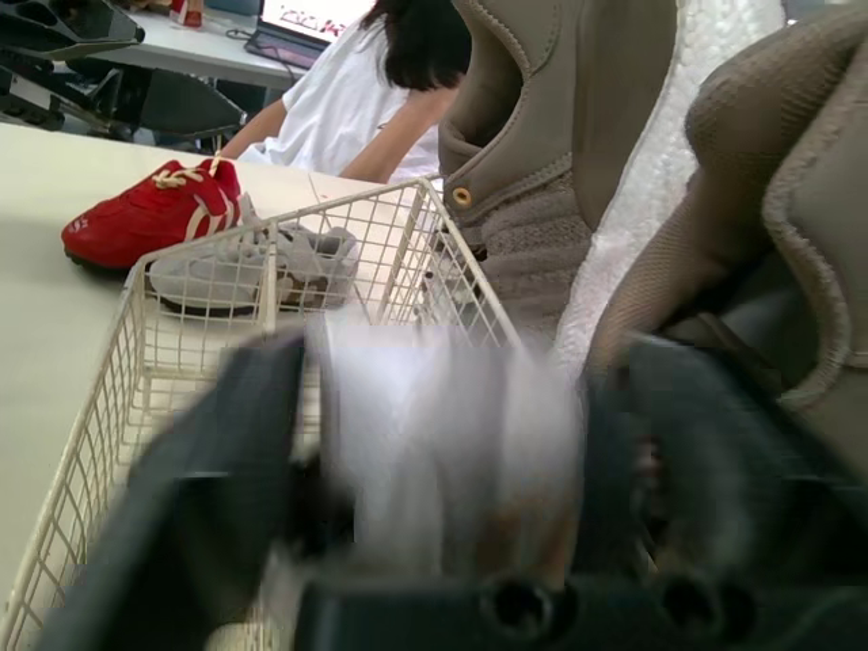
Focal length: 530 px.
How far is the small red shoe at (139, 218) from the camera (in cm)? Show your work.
True size ≈ 16.1 cm
Edges: (65, 249), (237, 178)
Size in pixels = √((237 − 65)² + (249 − 178)²) = 186 px
Distance from the camera = focal length × true size ÷ size in pixels = 530 × 16.1 ÷ 186 = 45.9 cm
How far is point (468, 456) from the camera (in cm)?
7.9
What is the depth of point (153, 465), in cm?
6.3
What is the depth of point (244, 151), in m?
0.92
